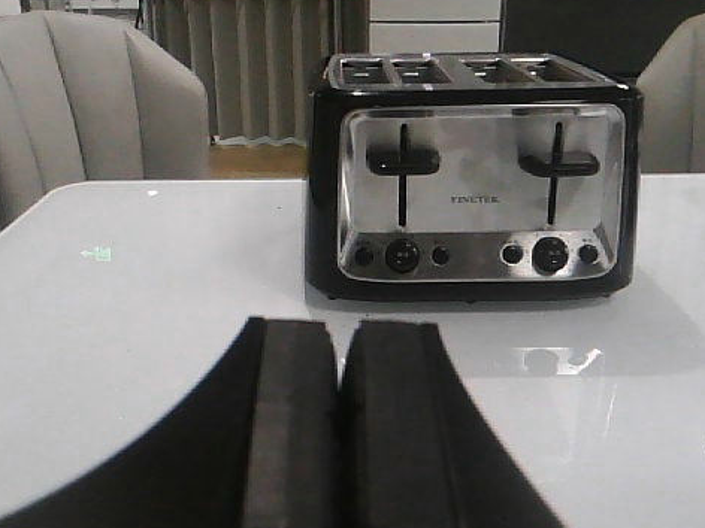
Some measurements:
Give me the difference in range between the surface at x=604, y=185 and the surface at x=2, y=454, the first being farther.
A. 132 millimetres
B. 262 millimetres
A. 132 millimetres
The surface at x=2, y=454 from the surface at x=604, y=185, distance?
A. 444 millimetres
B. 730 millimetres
A. 444 millimetres
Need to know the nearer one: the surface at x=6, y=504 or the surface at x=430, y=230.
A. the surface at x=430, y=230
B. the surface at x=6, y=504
B. the surface at x=6, y=504
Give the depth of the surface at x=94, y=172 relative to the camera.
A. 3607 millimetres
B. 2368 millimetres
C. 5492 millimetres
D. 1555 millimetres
D. 1555 millimetres
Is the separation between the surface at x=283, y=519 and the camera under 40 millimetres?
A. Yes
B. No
B. No
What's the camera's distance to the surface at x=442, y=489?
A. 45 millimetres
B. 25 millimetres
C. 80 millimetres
C. 80 millimetres
